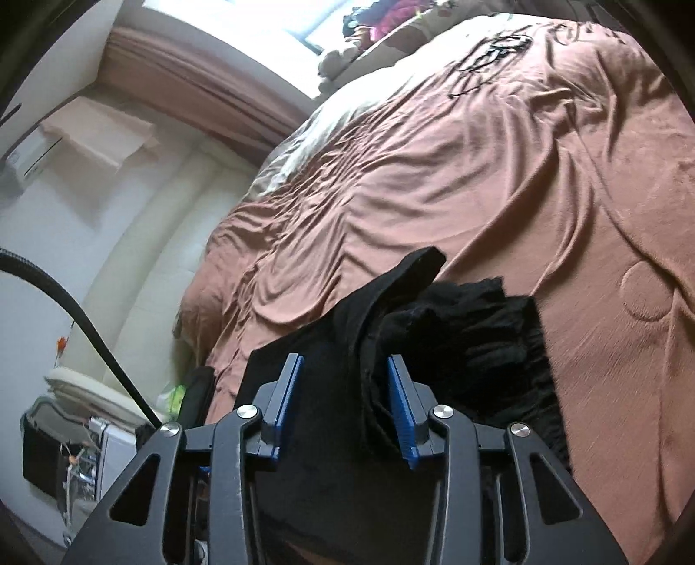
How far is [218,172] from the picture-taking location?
149.5 cm

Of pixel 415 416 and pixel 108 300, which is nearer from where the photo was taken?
pixel 415 416

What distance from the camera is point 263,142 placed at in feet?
4.733

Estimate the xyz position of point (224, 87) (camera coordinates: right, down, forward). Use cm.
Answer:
(-69.8, -118.5, 113.2)

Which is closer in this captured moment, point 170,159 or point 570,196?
point 570,196

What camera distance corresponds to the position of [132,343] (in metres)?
0.826

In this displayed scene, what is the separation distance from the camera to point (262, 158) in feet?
5.016

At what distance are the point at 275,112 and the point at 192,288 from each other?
3.479ft

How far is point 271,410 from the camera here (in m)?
0.084

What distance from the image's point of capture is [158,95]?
108.5 cm

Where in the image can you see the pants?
(468, 330)

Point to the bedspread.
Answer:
[499, 165]

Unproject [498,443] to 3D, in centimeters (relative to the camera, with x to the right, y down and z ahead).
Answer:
(4.6, 4.5, 6.6)

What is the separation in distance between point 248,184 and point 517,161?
1.692 metres

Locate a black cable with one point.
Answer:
[86,321]

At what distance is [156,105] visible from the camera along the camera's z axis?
44.60 inches

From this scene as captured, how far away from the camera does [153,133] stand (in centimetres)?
106.2

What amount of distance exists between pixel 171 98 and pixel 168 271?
1.164m

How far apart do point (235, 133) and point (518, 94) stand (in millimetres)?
1617

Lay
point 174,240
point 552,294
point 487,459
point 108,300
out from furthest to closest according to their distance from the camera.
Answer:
point 174,240, point 108,300, point 552,294, point 487,459
